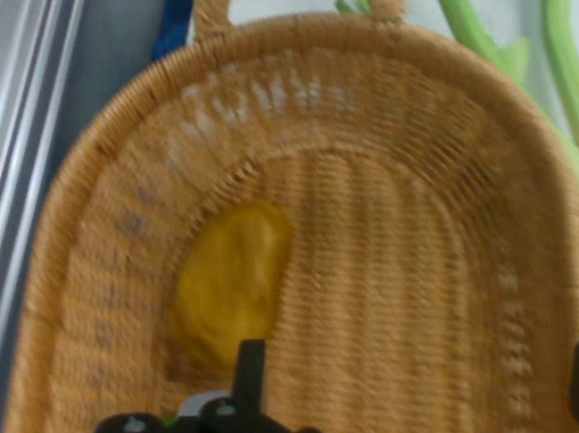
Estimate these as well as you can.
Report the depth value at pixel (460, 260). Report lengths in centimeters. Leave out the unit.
38.1
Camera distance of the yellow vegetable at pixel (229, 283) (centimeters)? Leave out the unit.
35.3
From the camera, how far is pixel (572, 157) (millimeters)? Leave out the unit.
365
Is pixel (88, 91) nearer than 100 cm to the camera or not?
yes
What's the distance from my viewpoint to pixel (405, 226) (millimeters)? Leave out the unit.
395
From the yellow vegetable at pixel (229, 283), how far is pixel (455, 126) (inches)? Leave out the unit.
5.9
